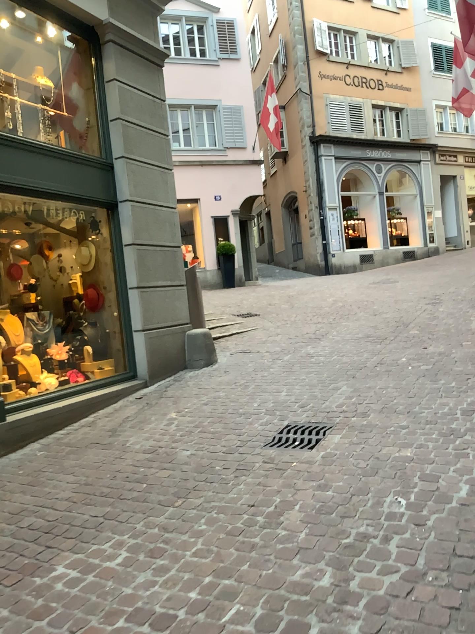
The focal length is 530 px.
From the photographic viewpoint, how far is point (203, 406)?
4.73m

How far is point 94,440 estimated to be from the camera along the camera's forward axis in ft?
13.6

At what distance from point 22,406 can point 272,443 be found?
2.48 m

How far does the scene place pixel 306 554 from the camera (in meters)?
2.20

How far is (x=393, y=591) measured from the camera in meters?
1.90

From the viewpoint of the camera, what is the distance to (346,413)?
3.97 m

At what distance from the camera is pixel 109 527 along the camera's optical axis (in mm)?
2721

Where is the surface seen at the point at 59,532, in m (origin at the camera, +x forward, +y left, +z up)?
(2.74, 0.92, -1.15)

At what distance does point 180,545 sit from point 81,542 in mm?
531

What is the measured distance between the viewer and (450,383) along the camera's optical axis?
4.26m

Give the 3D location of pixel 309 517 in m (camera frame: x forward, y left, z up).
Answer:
(2.51, -0.35, -0.98)

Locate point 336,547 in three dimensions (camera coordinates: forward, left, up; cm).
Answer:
(222, -42, -100)

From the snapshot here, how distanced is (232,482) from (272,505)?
0.41m

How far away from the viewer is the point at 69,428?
4.57 m

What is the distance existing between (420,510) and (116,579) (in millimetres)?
1391

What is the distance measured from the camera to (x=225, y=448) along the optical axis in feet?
11.9
